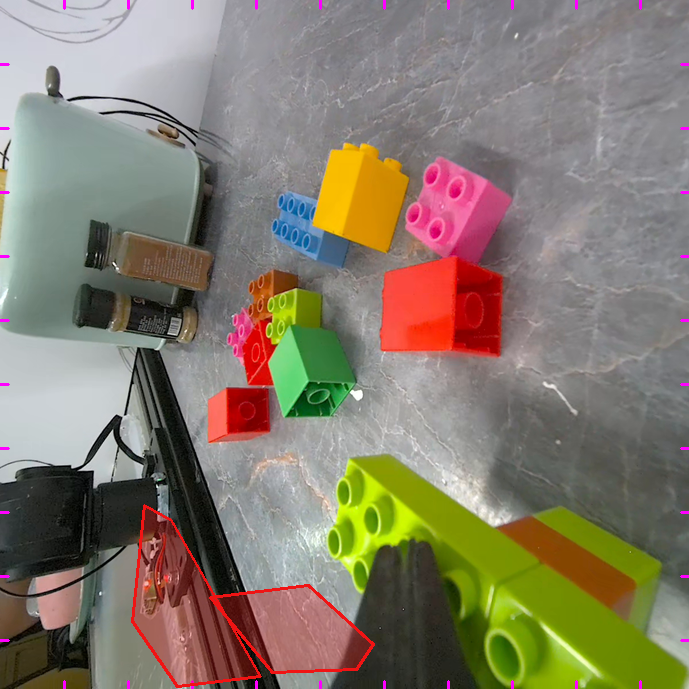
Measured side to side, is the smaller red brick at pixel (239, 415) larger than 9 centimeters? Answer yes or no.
No
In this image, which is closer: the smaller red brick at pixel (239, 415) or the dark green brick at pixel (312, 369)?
Looking at the smaller red brick at pixel (239, 415) and the dark green brick at pixel (312, 369), the camera sits closer to the dark green brick.
